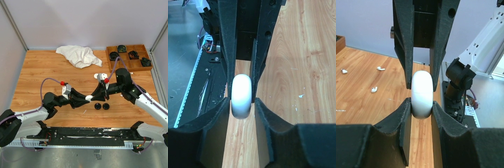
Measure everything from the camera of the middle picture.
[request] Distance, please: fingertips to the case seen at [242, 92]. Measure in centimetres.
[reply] Roughly 2.0 centimetres.
